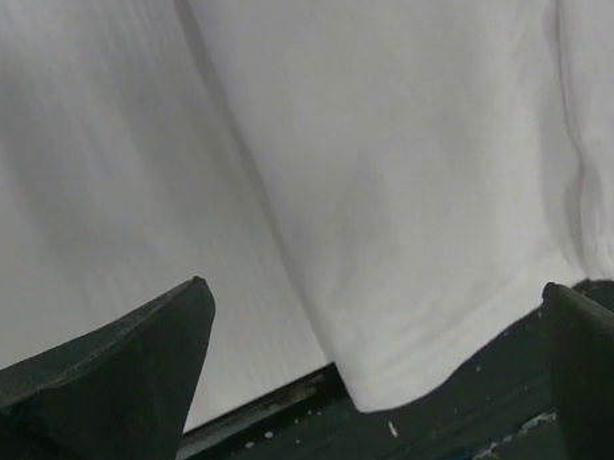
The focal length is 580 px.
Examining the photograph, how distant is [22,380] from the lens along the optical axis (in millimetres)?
89

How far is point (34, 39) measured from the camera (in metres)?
0.153

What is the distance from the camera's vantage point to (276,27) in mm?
168

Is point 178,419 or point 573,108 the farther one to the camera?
point 573,108

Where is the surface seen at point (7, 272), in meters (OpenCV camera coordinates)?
(-0.083, 0.012, 0.172)

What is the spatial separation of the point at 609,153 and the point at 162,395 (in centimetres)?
17.2

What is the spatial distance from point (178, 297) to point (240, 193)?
0.059m

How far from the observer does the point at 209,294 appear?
151mm

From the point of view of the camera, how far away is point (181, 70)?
16.5 cm

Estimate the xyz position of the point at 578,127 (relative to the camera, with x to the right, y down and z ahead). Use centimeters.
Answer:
(9.9, -3.7, 20.0)

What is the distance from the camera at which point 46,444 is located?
0.259ft

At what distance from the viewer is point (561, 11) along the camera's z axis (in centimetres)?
19.0

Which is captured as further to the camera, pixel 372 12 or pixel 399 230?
pixel 399 230

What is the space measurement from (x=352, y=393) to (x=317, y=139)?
94mm

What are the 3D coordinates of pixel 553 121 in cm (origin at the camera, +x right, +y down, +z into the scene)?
(9.2, -4.1, 20.6)

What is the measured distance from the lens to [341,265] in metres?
0.202

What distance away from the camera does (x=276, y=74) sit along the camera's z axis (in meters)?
0.172

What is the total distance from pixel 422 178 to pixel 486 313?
0.062 meters

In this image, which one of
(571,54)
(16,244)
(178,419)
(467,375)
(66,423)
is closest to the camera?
(66,423)

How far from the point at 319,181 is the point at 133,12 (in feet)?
0.235

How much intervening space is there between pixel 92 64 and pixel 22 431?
0.111 m

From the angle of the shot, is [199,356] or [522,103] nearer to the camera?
[199,356]

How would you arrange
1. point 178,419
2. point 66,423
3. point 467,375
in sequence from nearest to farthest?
1. point 66,423
2. point 178,419
3. point 467,375
